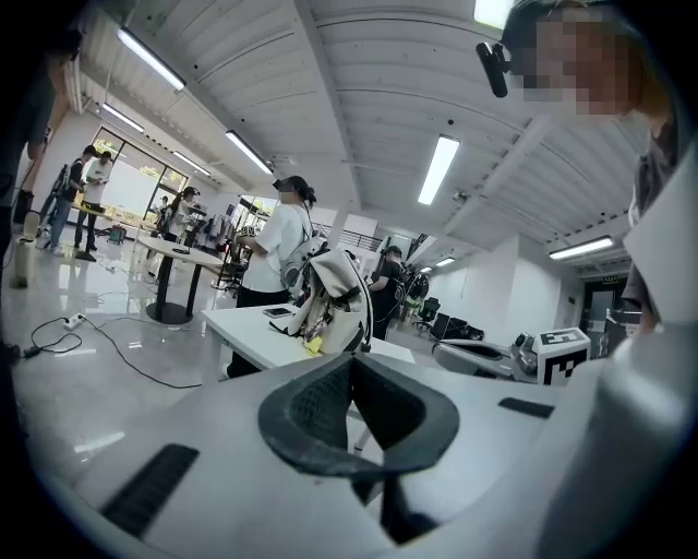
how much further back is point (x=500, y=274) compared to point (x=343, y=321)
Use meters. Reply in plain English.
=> by 2.12 m
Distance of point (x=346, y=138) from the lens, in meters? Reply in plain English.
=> 1.82 m, roughly.
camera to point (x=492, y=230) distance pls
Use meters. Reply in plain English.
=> I'd say 2.65 m.
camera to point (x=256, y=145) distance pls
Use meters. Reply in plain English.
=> 2.42 m, roughly.
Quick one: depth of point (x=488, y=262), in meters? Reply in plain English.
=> The camera is 3.11 m from point (x=488, y=262).
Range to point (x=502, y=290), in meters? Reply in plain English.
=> It's about 2.46 m away.
